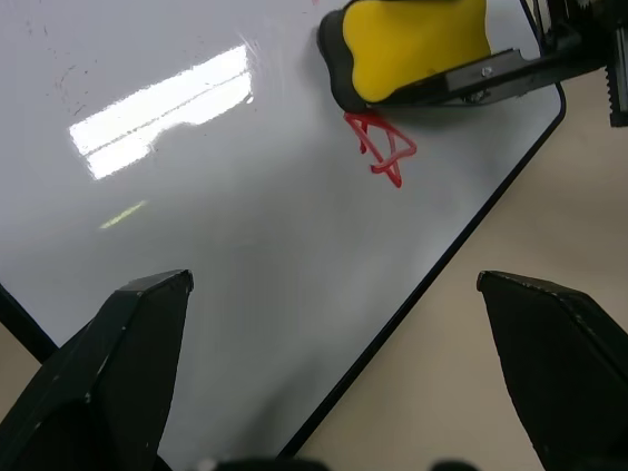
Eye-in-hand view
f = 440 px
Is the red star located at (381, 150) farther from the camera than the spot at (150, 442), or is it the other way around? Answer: The red star located at (381, 150)
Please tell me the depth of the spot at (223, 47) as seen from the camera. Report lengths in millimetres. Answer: 148 millimetres
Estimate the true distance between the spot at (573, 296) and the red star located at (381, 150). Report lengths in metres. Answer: 0.118 metres
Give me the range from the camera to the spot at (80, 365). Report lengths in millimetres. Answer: 61 millimetres
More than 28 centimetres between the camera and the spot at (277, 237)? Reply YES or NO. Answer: NO
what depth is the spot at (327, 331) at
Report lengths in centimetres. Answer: 16.3 centimetres
